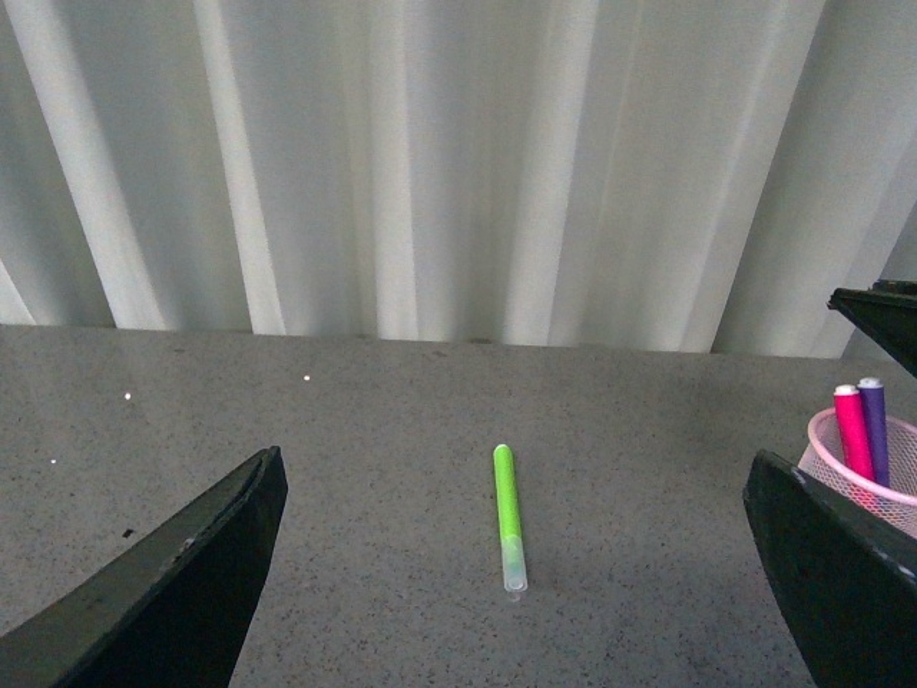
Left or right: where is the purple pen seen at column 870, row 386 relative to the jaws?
Right for the purple pen seen at column 870, row 386.
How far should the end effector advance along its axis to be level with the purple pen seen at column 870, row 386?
That'd be 22.3 cm.
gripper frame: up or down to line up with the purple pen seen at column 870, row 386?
The gripper should go down.
